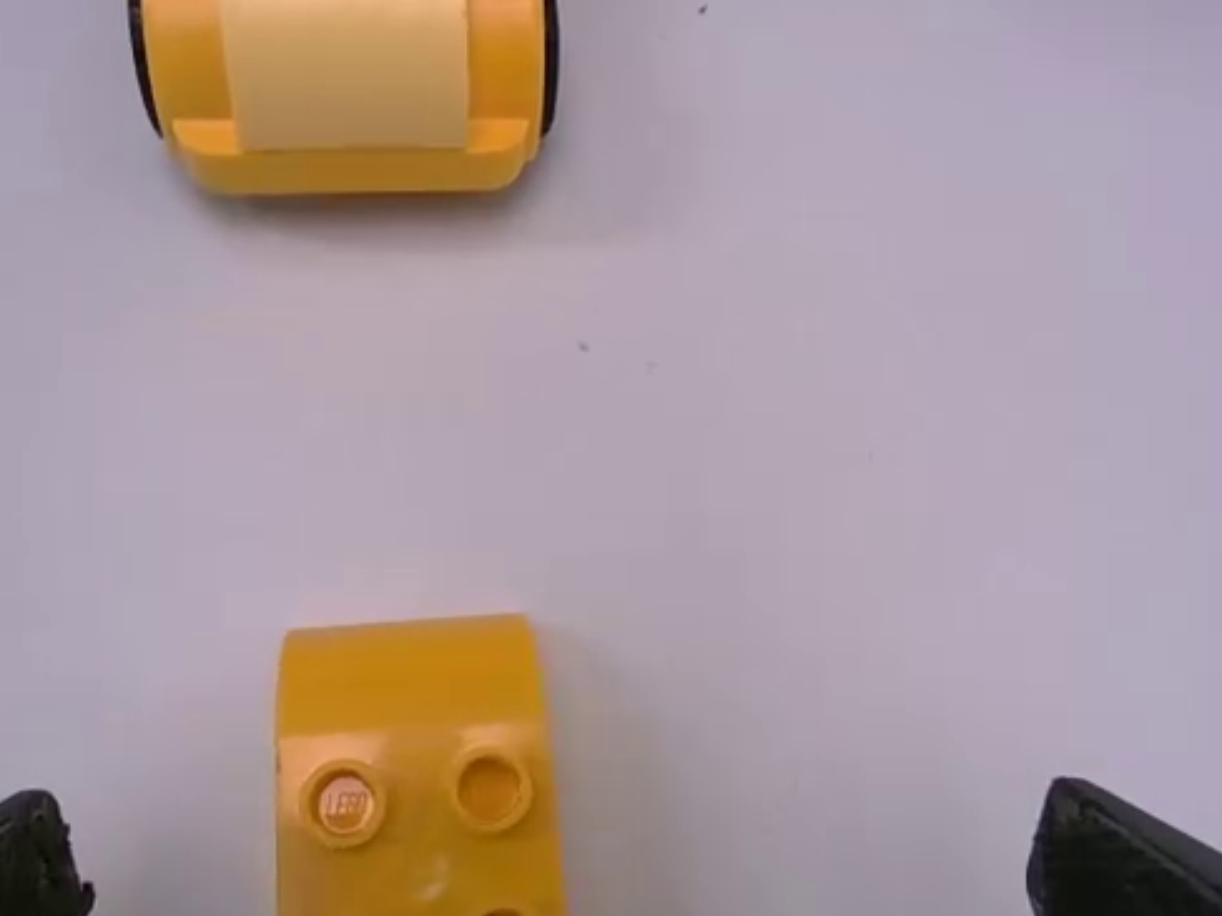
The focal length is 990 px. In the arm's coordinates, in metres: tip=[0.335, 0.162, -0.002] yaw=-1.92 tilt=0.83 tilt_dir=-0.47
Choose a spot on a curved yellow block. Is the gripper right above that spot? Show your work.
Curved yellow block: pixel (415, 852)
Going straight down, the gripper lands at: (539, 846)
Gap right in the image: about -0.014 m
Gap up in the image: about -0.001 m
Image right, in the arm's axes = (cos(yaw), sin(yaw)) = (cos(-1.92), sin(-1.92)) = (-0.342, -0.940)
Image up, in the arm's axes = (-sin(yaw), cos(yaw)) = (0.940, -0.342)
Move = gap right * image right + gap up * image up = -0.014 * (-0.342, -0.940) + (-0.001) * (0.940, -0.342) = (0.004, 0.014) m
Target = tip + move = (0.335, 0.162) + (0.004, 0.014) = (0.339, 0.176) m
Length of the move = sqrt(0.004^2 + 0.014^2) = 0.015 m
Lined up (within 0.02 m)? 0.015 < 0.02, so yes
